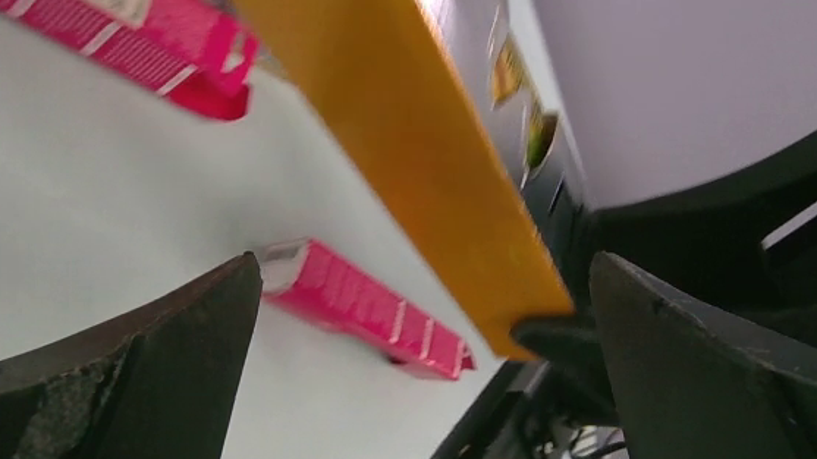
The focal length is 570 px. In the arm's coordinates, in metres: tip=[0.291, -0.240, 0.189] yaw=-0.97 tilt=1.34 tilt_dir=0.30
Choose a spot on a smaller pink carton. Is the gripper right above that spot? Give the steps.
Smaller pink carton: pixel (308, 277)
Going straight down, the gripper lands at: (108, 319)
Offset right in the picture: about 0.085 m
Offset up in the picture: about 0.027 m
Picture right, in the arm's axes = (cos(yaw), sin(yaw)) = (cos(-0.97), sin(-0.97)) = (0.565, -0.825)
Picture up, in the arm's axes = (-sin(yaw), cos(yaw)) = (0.825, 0.565)
Move = offset right * picture right + offset up * picture up = 0.085 * (0.565, -0.825) + 0.027 * (0.825, 0.565) = (0.070, -0.055) m
Goal = tip + move = (0.291, -0.240) + (0.070, -0.055) = (0.361, -0.295) m
Length of the move = sqrt(0.070^2 + (-0.055)^2) = 0.089 m
Lined up (within 0.02 m)? 0.089 >= 0.02, so no
